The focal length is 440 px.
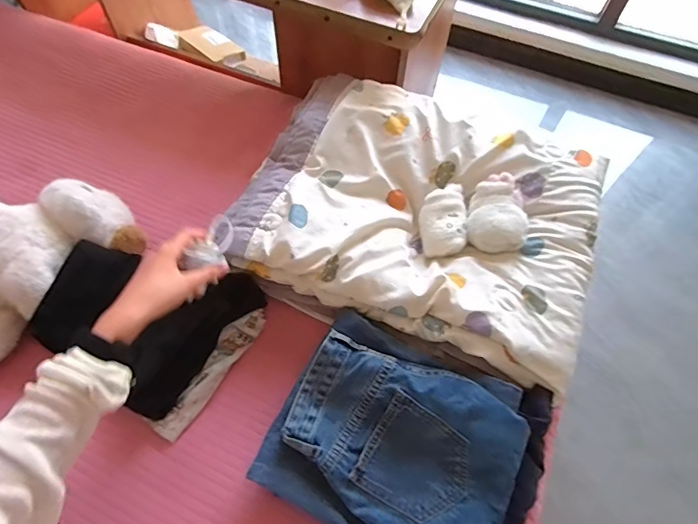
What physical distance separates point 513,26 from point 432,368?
181.6 cm

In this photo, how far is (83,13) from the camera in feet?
4.406

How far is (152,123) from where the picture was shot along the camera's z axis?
89.7cm

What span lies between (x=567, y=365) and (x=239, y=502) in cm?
46.9

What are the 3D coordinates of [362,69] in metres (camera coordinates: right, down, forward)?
(0.031, -0.427, 0.978)

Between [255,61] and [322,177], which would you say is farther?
[255,61]

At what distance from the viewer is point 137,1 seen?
1311 mm

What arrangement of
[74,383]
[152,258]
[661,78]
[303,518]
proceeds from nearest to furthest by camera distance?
[74,383] → [152,258] → [303,518] → [661,78]

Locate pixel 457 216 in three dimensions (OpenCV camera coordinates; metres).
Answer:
(0.165, -0.069, 0.672)

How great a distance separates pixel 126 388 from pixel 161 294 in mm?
97

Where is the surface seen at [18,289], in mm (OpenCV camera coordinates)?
(-450, 37, 600)

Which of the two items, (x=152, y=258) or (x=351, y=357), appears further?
(x=351, y=357)

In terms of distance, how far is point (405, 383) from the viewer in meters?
0.557

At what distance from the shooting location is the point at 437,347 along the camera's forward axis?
627 millimetres

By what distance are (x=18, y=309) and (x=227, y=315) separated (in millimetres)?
284

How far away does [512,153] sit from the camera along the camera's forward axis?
0.707 meters

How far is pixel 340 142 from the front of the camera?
0.712m

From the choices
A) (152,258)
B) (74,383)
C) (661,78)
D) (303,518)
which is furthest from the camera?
(661,78)

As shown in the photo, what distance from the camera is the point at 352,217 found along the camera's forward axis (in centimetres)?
64.8

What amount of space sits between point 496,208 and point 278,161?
0.352 meters

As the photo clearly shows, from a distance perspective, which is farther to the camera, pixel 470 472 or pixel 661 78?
pixel 661 78

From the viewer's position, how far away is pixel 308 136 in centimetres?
71.1

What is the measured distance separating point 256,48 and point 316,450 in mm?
1984
